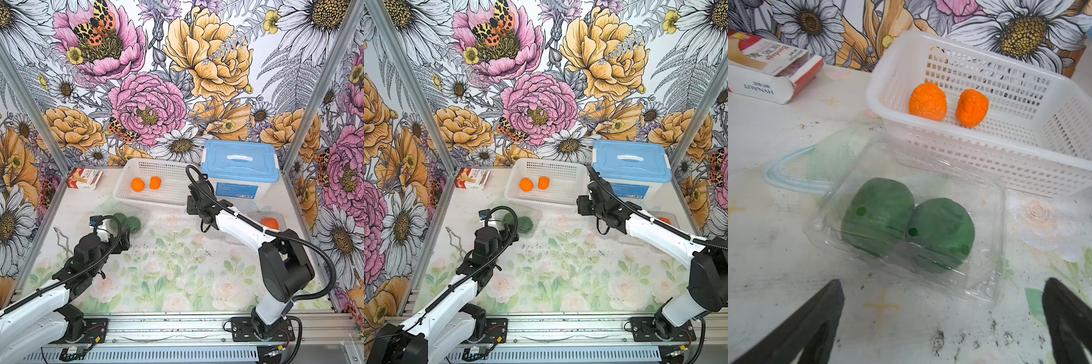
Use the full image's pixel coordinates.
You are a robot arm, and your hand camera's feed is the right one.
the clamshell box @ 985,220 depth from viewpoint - 260 millimeters
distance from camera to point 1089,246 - 249 millimeters
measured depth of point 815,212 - 253 millimeters
